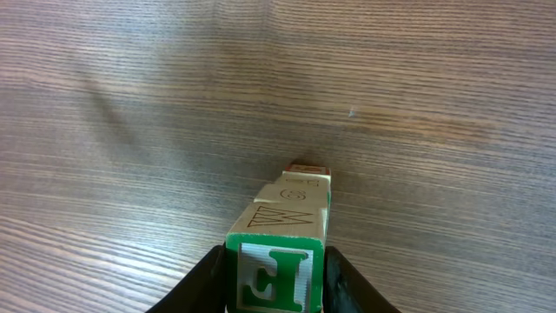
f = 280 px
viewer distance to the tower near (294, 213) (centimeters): 10.3
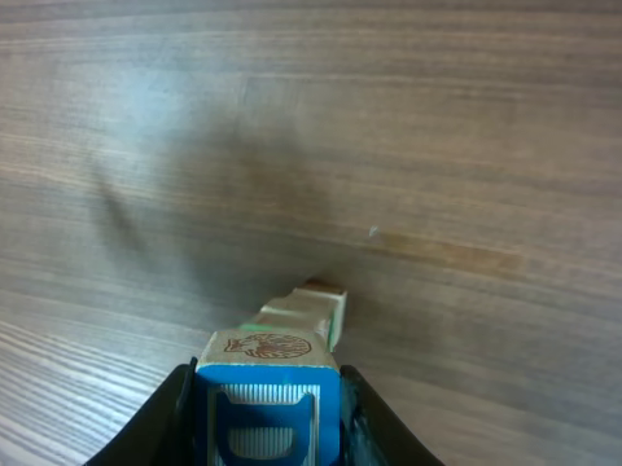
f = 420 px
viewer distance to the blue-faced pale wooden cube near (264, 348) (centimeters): 9.1
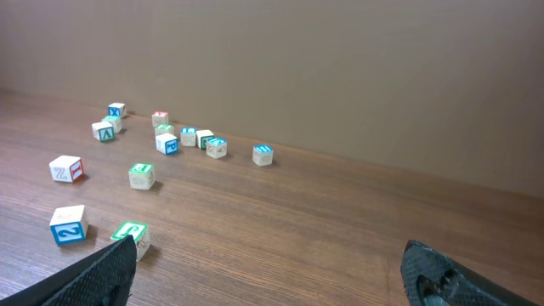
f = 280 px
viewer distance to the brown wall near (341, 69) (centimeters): 55.4
